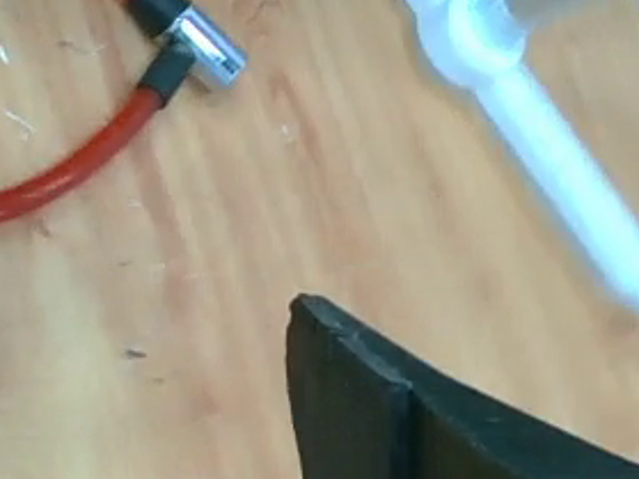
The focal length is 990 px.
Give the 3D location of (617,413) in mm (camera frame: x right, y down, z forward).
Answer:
(149, 90, 576)

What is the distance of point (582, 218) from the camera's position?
60.0 centimetres

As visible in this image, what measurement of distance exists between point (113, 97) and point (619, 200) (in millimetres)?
322

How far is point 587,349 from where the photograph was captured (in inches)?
22.67

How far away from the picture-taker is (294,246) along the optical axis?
46.9 cm

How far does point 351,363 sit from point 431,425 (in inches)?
0.90

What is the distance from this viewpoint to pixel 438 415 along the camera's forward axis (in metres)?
0.102

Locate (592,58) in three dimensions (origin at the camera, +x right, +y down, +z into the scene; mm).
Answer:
(158, -110, 648)

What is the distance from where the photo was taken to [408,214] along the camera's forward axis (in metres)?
0.518

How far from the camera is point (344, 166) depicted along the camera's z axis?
0.500 metres

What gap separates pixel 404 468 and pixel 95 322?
0.307 meters

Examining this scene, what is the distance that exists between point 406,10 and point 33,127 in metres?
0.239

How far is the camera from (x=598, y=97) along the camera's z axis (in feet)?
2.107

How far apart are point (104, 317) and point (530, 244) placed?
259 millimetres

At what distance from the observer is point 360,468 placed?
0.385 ft

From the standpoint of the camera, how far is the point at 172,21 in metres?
0.438

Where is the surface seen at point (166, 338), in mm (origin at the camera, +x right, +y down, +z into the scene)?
(-65, 42, 414)

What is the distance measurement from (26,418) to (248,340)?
111 mm
